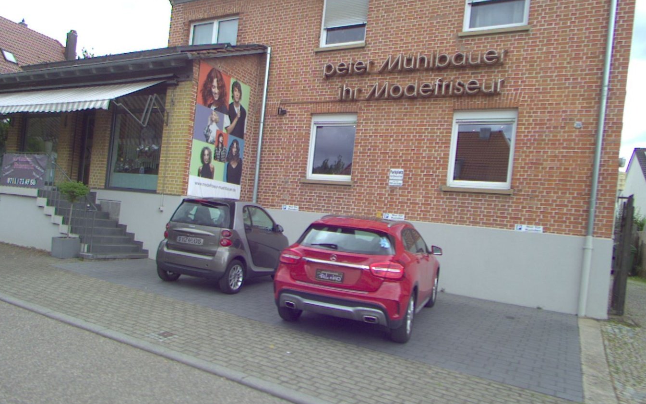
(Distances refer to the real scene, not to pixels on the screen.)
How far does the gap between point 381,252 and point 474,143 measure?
10118mm

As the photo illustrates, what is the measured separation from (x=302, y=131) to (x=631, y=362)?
27.5ft

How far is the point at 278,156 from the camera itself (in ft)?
41.2

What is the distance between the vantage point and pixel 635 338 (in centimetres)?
783

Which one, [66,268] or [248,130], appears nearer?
[66,268]

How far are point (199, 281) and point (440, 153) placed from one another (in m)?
5.80

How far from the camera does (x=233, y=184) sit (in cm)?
1228

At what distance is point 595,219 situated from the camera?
9.18m

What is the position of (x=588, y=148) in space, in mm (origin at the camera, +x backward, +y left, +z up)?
(-9431, -5039, 953)

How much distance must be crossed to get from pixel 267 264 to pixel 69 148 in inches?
291

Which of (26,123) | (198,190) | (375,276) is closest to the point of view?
(375,276)

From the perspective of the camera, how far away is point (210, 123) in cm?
1133

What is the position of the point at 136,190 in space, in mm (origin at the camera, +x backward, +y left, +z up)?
(-13822, 5559, 343)

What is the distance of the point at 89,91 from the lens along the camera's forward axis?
11.8 metres

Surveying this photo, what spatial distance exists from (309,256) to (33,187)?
8.33m

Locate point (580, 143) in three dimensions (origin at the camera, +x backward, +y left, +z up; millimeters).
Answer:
(-9519, -4943, 1062)

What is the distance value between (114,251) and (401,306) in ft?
24.2

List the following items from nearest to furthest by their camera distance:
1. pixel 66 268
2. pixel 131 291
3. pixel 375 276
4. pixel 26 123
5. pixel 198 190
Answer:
1. pixel 375 276
2. pixel 131 291
3. pixel 66 268
4. pixel 198 190
5. pixel 26 123

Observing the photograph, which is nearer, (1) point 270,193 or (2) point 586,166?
(2) point 586,166

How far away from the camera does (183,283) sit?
832 cm

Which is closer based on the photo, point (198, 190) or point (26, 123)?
point (198, 190)

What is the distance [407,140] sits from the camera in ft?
36.2

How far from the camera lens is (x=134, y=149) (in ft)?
41.2
